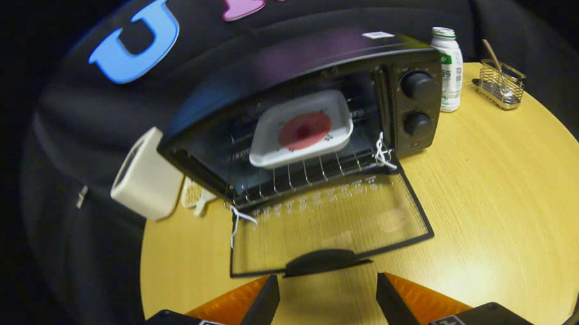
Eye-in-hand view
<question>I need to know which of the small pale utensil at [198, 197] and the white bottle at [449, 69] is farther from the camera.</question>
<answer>the small pale utensil</answer>
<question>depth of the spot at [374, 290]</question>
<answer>0.190 meters</answer>
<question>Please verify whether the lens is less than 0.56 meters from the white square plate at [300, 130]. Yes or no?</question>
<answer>yes</answer>
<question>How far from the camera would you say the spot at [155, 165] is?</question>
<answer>0.417 meters</answer>
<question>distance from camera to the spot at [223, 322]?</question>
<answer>0.071 meters</answer>
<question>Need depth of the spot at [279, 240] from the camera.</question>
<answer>0.286 meters</answer>
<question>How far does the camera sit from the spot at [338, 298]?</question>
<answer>0.202 meters</answer>
